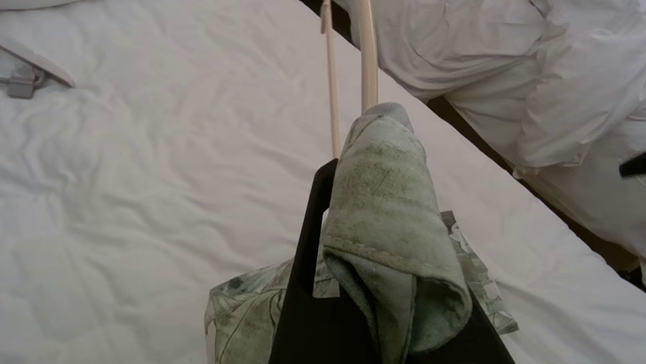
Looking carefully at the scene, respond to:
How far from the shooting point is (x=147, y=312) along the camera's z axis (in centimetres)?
38.3

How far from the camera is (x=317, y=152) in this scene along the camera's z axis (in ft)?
1.89

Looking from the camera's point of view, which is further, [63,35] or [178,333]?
[63,35]

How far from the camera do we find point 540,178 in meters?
1.08

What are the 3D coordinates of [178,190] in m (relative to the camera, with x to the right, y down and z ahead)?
(-0.171, 0.010, 0.486)

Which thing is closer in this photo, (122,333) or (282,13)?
(122,333)

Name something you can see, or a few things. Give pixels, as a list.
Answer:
- shirt (386, 236)

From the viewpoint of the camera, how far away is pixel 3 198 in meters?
0.45

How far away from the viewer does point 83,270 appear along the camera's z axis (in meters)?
0.40

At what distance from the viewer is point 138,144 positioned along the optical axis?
20.74 inches

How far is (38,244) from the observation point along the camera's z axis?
411 mm

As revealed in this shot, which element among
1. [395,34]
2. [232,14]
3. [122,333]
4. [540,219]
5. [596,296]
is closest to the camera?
[122,333]

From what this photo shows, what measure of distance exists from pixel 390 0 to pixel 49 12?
0.80m

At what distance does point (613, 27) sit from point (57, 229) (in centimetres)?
108.5

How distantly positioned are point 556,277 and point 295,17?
2.188 feet

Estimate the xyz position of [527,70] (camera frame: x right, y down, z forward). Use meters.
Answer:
(0.491, -0.268, 0.998)

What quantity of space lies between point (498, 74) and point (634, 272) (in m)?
0.61

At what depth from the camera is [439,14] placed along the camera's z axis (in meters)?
1.06
